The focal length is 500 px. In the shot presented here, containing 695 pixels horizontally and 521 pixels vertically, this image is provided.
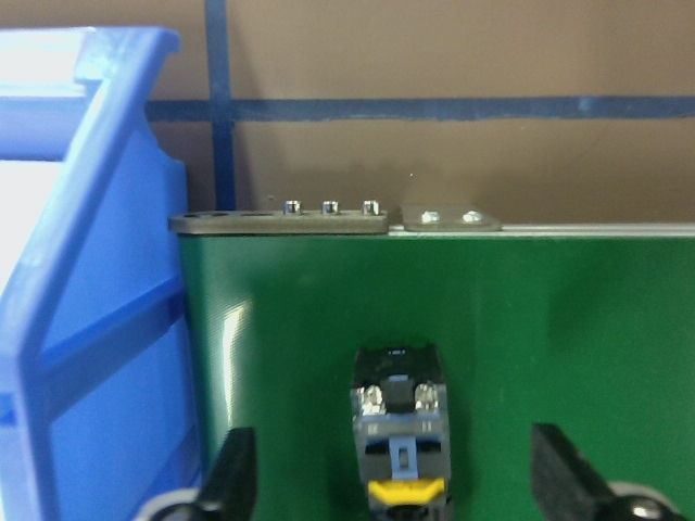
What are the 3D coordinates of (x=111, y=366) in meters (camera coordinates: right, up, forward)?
(-0.080, -0.036, 0.167)

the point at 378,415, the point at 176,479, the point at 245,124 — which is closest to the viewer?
the point at 378,415

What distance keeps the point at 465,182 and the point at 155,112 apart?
0.154 m

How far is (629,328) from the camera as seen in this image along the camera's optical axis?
17.9 centimetres

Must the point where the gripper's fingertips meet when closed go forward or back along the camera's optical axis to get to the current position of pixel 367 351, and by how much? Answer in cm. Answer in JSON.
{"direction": "forward", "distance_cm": 3.0}

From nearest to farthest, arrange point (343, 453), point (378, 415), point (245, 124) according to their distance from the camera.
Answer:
point (378, 415)
point (343, 453)
point (245, 124)

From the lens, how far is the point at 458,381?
190 mm

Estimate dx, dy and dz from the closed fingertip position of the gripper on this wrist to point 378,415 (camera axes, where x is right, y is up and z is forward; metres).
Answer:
(-0.003, 0.005, 0.013)

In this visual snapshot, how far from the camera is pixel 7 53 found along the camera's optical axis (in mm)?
188

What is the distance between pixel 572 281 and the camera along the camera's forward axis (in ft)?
0.580

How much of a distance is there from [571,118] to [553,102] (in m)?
0.011

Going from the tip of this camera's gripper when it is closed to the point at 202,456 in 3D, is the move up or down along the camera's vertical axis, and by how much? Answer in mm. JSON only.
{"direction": "down", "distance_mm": 25}

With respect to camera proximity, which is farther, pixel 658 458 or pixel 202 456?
pixel 202 456

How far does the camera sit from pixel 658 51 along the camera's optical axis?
8.65 inches

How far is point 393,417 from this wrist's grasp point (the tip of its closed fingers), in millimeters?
13

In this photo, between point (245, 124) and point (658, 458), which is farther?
point (245, 124)

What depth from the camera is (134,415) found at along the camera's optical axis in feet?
0.610

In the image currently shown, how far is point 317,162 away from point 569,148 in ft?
0.387

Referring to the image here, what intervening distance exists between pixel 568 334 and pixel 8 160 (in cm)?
26.1

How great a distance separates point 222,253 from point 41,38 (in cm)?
10.4

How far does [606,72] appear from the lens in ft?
0.733

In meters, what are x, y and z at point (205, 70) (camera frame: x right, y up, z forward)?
(-0.070, 0.090, 0.239)

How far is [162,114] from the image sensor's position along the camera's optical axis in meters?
0.245

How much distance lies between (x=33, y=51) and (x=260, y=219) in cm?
10.5

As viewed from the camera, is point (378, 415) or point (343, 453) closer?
point (378, 415)

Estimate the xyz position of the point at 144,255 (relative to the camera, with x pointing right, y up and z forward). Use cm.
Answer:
(-8.0, 0.2, 19.5)

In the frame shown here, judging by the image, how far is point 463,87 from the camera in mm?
231
